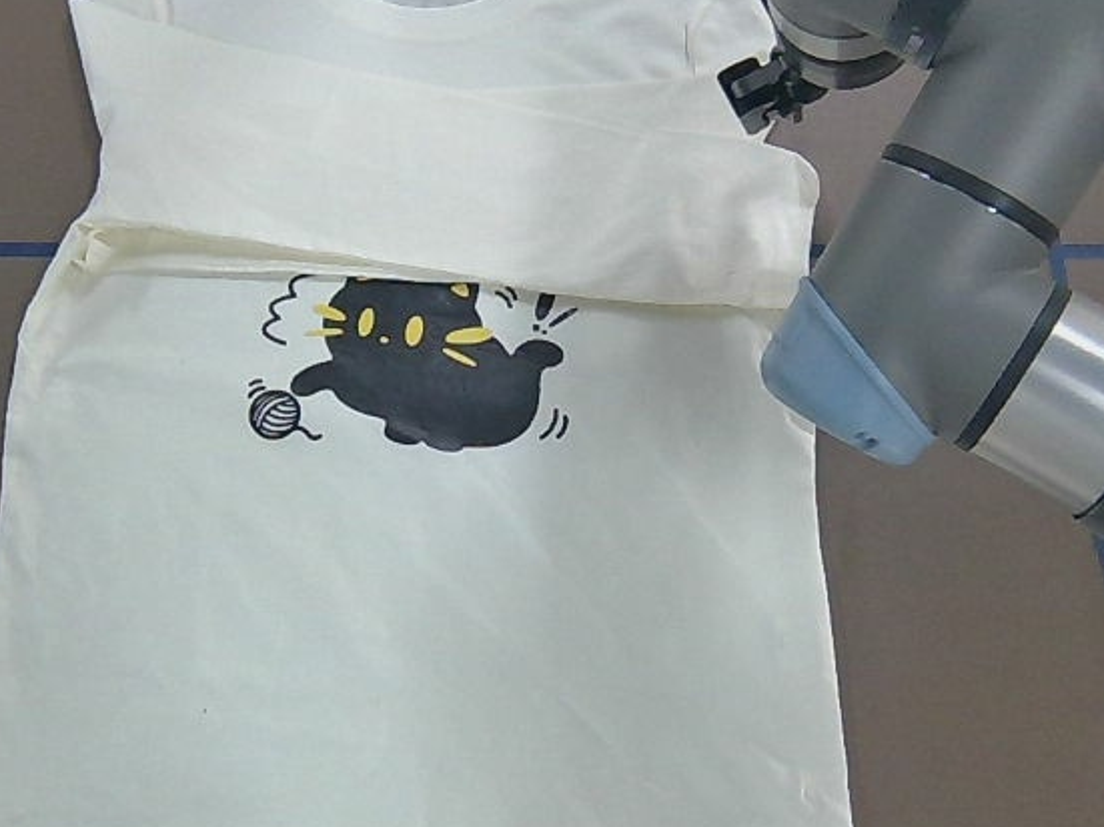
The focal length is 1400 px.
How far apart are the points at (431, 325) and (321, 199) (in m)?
0.112
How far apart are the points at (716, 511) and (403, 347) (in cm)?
21.6
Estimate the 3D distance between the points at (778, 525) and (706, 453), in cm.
6.1
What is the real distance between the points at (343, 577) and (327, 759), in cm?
10.4
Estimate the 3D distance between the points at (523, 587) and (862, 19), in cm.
38.8
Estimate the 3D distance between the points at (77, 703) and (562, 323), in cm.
36.8
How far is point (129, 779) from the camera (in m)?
0.779
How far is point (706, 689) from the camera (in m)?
0.795
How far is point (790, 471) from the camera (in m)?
0.845
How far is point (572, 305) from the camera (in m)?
0.884
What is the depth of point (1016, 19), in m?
0.522
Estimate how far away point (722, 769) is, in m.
0.783
